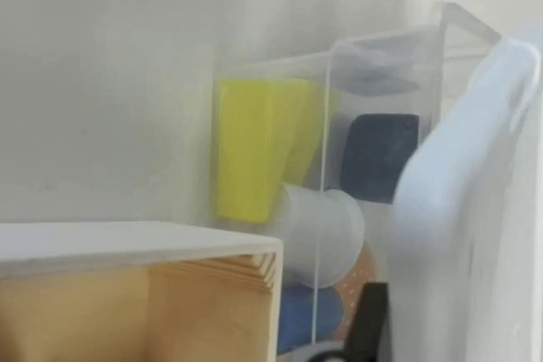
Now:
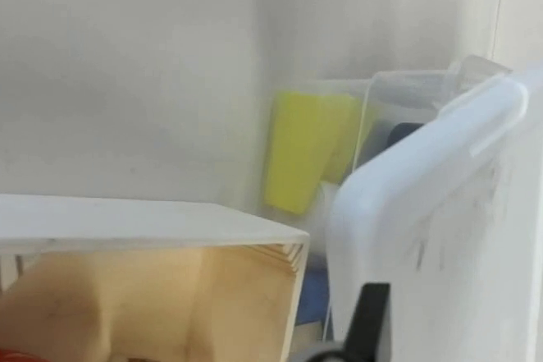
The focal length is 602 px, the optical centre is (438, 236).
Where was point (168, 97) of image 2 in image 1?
[84, 91]
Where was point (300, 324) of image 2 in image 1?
[282, 352]
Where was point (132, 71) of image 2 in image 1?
[33, 59]
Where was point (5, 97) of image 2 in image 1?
out of view
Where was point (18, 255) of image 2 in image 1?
out of view
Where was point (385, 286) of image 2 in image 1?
on the gripper
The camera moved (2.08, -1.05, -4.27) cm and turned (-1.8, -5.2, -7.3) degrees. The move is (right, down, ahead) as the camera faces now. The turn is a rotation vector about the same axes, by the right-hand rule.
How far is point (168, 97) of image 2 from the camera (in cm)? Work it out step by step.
Match in image 1: (84, 91)
Lens distortion: small
Without the rotation = (84, 91) rotated by (1.8, 5.2, 7.3) degrees = (172, 39)
Parallax in y = 39 - 97 = -58 px
Pixels from centre = 39 - 236 = -197 px
Depth = (focal length · move down - pixels from centre · move ahead) / parallax = (602 · (-1.05) - (-197) · (-4.27)) / (-58) = (-632.1 - 841.19) / (-58) = -1473.29 / (-58) = 25.4 cm
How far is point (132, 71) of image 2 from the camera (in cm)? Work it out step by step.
Match in image 1: (33, 59)
Lens distortion: small
Without the rotation = (33, 59) rotated by (1.8, 5.2, 7.3) degrees = (129, 3)
Parallax in y = 3 - 71 = -68 px
Pixels from centre = 3 - 236 = -233 px
Depth = (focal length · move down - pixels from centre · move ahead) / parallax = (602 · (-1.05) - (-233) · (-4.27)) / (-68) = (-632.1 - 994.91) / (-68) = -1627.01 / (-68) = 23.9 cm
